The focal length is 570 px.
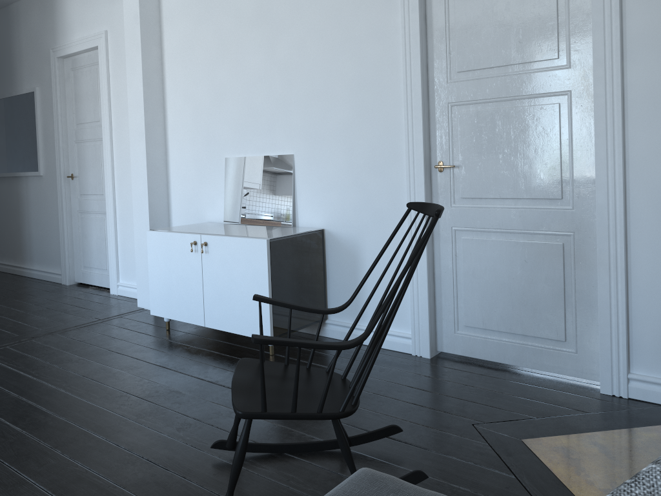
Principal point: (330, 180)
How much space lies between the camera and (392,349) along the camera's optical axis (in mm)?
3502

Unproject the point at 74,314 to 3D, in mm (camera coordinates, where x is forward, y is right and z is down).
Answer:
(4679, -2107, 1108)

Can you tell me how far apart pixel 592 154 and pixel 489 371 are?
50.4 inches

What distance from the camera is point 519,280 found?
3.07 metres

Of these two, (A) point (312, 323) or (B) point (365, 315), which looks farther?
(A) point (312, 323)

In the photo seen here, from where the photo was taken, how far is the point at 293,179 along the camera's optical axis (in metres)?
3.94

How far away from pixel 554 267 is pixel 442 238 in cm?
65

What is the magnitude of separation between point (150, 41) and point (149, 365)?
2.64m

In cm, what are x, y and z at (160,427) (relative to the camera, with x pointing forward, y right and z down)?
(258, -77, 112)

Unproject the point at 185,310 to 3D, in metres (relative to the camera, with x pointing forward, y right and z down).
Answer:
(3.87, -0.99, 0.89)

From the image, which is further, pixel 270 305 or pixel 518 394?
pixel 270 305

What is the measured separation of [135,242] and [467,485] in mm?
3563

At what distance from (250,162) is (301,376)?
2238 mm

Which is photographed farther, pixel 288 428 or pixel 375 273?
pixel 375 273

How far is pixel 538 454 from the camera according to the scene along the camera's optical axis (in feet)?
7.30

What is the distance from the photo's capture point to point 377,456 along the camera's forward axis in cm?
226

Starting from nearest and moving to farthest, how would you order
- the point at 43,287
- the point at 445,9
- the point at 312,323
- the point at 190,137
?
the point at 445,9, the point at 190,137, the point at 312,323, the point at 43,287

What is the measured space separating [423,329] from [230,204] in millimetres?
1769

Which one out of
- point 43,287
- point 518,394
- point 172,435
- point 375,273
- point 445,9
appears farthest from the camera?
point 43,287

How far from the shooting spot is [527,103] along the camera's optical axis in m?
3.01

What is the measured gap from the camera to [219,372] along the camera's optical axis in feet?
10.6

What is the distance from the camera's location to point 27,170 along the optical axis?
6345 millimetres

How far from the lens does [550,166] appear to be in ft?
9.66
